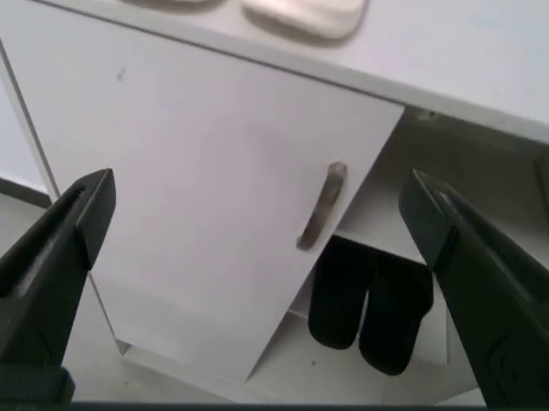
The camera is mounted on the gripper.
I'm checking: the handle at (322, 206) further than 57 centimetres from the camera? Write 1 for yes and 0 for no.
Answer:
0
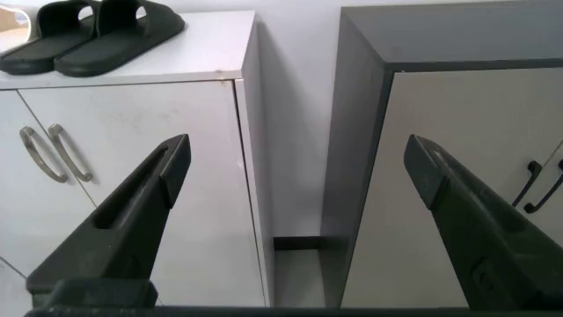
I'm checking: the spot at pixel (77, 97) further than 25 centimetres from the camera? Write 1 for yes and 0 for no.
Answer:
1
